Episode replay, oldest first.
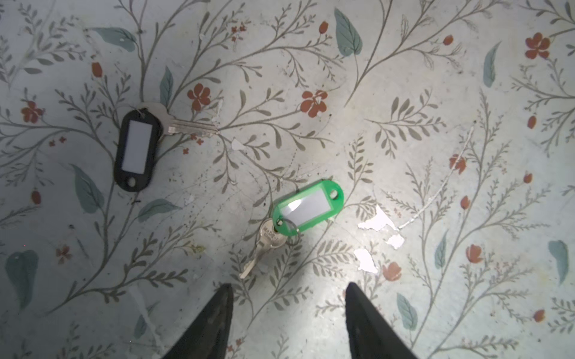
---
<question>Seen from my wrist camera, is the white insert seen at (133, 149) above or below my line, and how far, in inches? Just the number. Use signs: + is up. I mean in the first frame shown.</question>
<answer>1.8</answer>
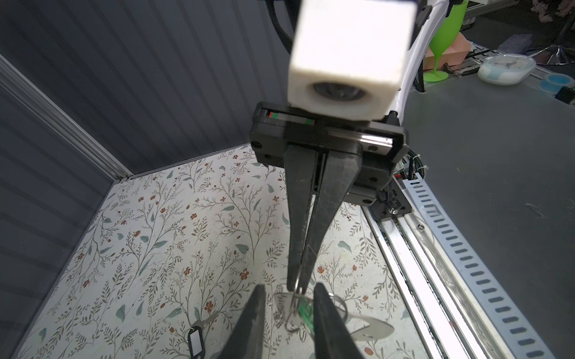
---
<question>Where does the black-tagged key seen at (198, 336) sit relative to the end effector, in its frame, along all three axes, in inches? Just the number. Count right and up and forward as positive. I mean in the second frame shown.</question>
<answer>-5.7, -10.8, 5.0</answer>
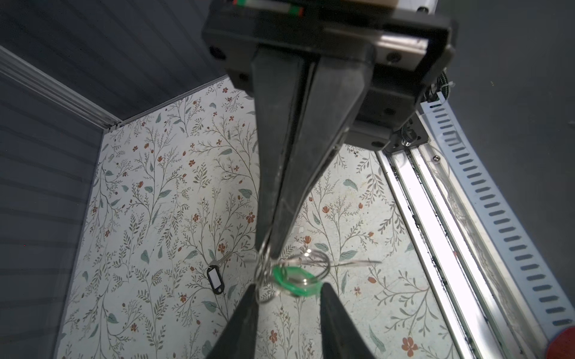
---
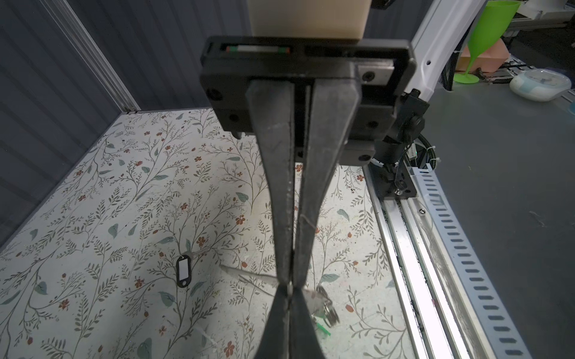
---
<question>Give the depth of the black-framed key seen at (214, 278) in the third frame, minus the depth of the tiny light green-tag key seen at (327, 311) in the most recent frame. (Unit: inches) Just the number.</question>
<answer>3.2</answer>
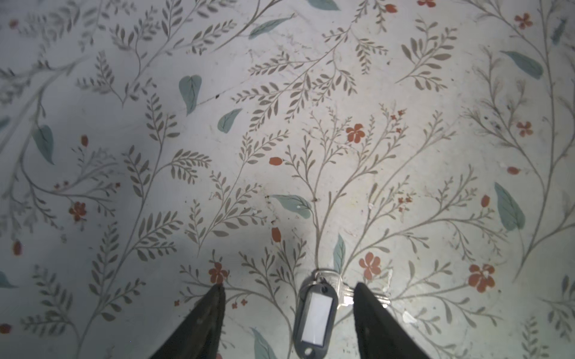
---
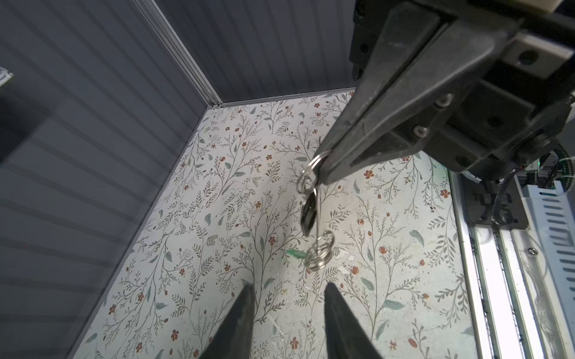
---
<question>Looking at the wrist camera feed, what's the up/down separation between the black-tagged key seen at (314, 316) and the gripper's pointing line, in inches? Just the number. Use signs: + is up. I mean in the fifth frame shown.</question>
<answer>-1.9</answer>
